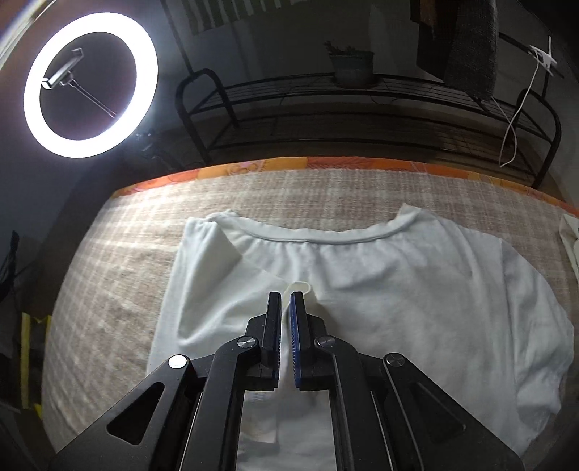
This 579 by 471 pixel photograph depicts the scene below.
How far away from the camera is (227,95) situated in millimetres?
834

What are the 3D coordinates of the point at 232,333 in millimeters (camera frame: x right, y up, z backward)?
(-35, -62, -137)

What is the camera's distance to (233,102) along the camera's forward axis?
65.9cm

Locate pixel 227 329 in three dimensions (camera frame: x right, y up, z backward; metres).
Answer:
(-0.039, -0.060, -0.139)

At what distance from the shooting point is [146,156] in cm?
31.0

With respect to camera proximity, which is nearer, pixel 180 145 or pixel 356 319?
pixel 356 319

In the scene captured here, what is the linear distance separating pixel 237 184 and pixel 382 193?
0.16 meters

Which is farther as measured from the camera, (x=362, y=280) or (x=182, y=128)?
(x=182, y=128)

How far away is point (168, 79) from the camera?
929 millimetres

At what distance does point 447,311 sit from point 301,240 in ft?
0.40

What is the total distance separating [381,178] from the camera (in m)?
0.20

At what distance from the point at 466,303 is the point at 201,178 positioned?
311mm

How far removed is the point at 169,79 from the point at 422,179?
55.88 inches

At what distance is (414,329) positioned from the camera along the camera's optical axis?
0.11m

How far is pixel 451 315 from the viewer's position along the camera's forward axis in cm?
11.0

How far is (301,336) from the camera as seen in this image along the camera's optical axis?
0.268ft

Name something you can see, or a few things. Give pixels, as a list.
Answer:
- sleeve (300, 288)

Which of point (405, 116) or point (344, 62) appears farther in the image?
point (405, 116)
